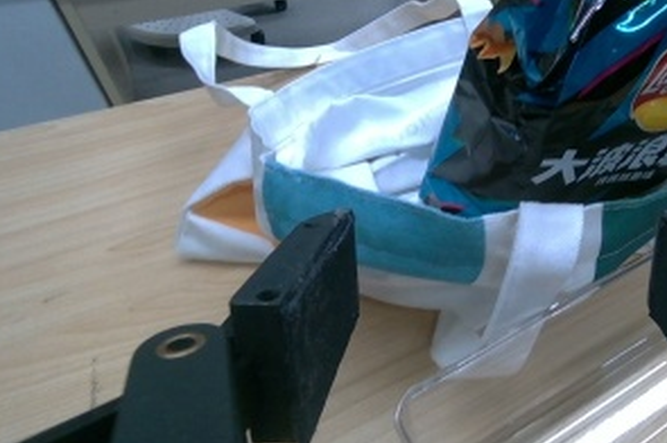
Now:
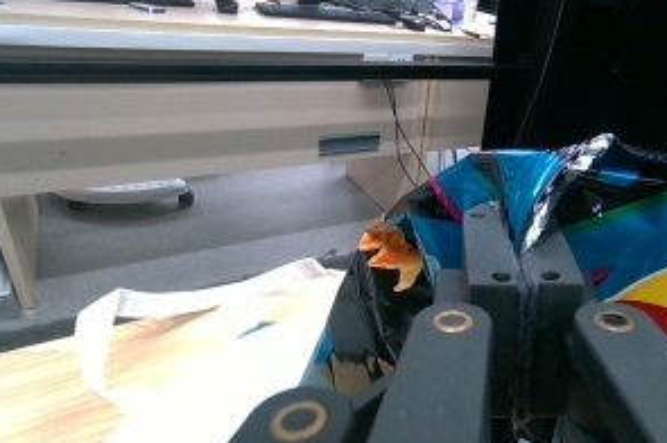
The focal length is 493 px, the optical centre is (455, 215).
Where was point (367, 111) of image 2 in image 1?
out of view
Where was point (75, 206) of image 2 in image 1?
[157, 52]
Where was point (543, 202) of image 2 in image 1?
moved
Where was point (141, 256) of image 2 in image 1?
hidden
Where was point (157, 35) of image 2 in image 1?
out of view
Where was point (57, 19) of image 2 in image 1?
out of view
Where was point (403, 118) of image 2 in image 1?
out of view
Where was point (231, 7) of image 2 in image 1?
out of view
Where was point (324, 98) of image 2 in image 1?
out of view
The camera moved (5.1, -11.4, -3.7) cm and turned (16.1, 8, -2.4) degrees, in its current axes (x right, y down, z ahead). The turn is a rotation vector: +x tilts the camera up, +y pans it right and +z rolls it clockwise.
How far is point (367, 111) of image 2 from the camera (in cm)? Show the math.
In image 1: out of view, so can't triangulate
Depth ≈ 157.1 cm
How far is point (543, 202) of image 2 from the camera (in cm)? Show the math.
In image 1: it moved, so can't triangulate
Depth ≈ 10.5 cm
